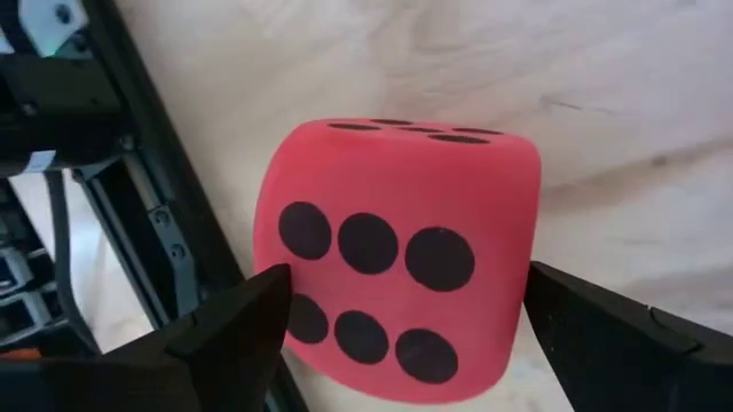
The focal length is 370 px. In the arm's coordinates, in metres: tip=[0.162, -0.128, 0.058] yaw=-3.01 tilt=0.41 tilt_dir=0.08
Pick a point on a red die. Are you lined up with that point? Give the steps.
Red die: at (394, 258)
Going straight down, the gripper lands at: (403, 274)
Error right in the image ≈ 0.000 m
Error up in the image ≈ 0.011 m
Image right, in the arm's axes = (cos(yaw), sin(yaw)) = (cos(-3.01), sin(-3.01)) = (-0.991, -0.131)
Image up, in the arm's axes = (-sin(yaw), cos(yaw)) = (0.131, -0.991)
Move = error right × image right + error up × image up = 0.000 × (-0.991, -0.131) + 0.011 × (0.131, -0.991) = (0.001, -0.011) m
New position = tip + move = (0.162, -0.128) + (0.001, -0.011) = (0.163, -0.139) m
Distance to move = √(0.001² + (-0.011)²) = 0.011 m
Lined up (within 0.02 m)? 0.011 < 0.02, so yes
